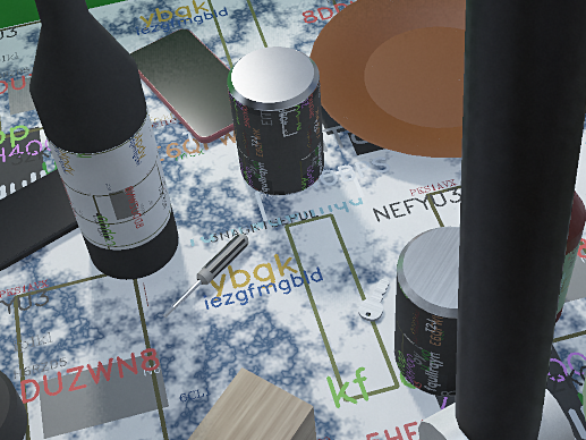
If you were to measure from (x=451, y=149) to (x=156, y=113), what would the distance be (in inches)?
10.92

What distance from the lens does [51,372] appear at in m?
0.732

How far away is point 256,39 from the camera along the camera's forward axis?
3.161 feet

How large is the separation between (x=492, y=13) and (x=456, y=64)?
0.606 m

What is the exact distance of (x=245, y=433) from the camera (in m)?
0.636

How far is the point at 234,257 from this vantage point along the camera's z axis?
78.2cm

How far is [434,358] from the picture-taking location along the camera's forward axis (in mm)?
659

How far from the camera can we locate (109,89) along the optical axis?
63.9cm

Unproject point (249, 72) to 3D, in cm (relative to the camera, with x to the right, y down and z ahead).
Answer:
(-3.5, -11.8, 76.9)

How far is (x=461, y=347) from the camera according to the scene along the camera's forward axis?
47.0 centimetres

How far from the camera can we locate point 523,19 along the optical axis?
1.037 feet

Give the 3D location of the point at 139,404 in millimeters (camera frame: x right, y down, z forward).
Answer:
(-113, 136, 710)

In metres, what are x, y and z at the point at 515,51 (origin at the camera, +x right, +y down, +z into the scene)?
(0.075, -0.057, 0.326)

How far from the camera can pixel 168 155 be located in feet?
2.849
